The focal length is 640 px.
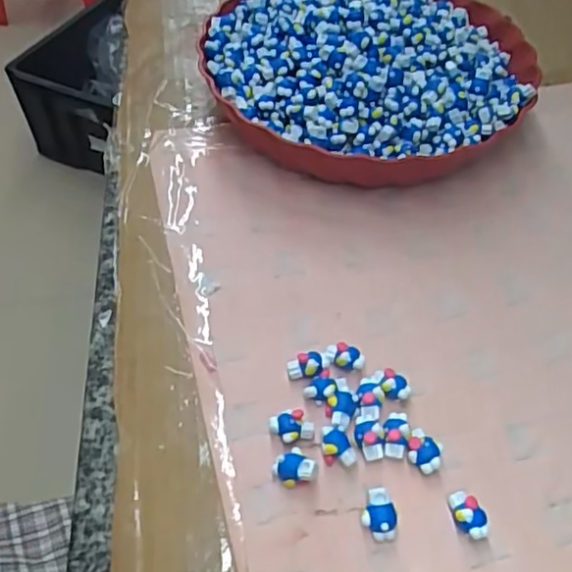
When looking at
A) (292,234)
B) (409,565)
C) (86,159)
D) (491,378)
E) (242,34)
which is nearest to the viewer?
(409,565)

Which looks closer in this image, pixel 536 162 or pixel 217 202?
pixel 217 202

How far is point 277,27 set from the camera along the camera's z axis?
46.4 centimetres

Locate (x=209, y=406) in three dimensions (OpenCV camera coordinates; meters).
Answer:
(-0.039, 0.062, 0.330)

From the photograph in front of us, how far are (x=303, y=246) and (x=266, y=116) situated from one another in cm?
9.8

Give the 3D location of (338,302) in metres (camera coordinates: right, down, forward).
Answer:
(0.031, 0.010, 0.373)

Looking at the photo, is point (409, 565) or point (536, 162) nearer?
point (409, 565)

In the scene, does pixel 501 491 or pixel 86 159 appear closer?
pixel 501 491

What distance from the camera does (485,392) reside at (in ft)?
1.12

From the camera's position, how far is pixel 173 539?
0.953 feet

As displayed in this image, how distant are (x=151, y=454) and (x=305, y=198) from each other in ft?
0.66

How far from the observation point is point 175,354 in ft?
1.15

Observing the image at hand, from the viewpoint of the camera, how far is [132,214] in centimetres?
42.0

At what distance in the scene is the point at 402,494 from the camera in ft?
0.99

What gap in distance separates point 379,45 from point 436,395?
248 millimetres

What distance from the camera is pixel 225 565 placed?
0.28 m

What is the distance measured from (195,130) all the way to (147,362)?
8.10 inches

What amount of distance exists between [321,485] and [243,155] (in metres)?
0.25

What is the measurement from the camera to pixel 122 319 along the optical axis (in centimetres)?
37.0

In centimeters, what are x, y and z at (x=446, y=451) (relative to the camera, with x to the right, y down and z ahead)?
(7.9, 8.2, 31.4)

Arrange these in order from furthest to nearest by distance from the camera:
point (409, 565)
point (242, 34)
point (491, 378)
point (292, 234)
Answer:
point (242, 34) > point (292, 234) > point (491, 378) > point (409, 565)

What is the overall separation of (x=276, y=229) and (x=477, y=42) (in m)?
0.22

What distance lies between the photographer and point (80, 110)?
1.43 meters
